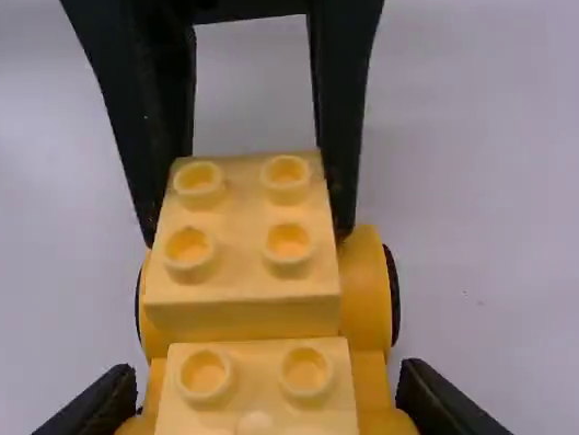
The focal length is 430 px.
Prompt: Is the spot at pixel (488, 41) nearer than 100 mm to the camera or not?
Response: no

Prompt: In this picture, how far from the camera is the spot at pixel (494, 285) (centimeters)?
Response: 12.7 cm

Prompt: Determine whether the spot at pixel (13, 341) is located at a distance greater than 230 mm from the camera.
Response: no

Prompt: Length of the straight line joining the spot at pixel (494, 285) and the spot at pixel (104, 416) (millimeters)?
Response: 108 mm

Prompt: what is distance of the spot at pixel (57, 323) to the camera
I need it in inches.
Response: 5.0 in

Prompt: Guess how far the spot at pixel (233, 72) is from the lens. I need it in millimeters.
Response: 220 mm

